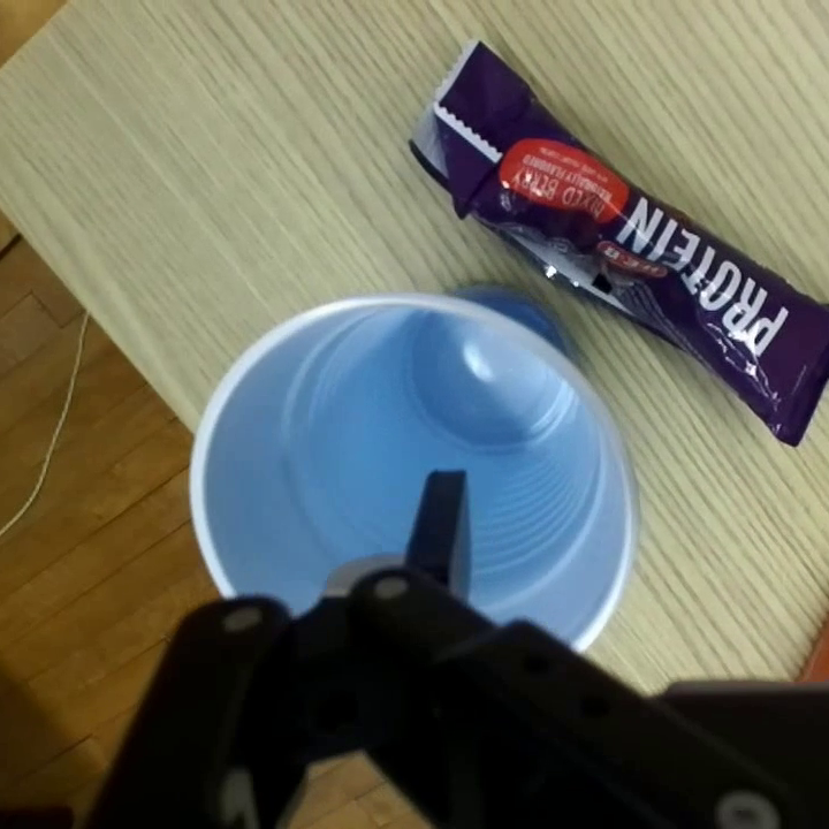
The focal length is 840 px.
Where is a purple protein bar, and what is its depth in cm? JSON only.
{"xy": [645, 253], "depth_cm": 23.5}
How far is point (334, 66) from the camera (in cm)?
26.9
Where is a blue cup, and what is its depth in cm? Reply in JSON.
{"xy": [530, 461], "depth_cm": 28.1}
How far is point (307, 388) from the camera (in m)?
0.210
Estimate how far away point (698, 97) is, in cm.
25.8
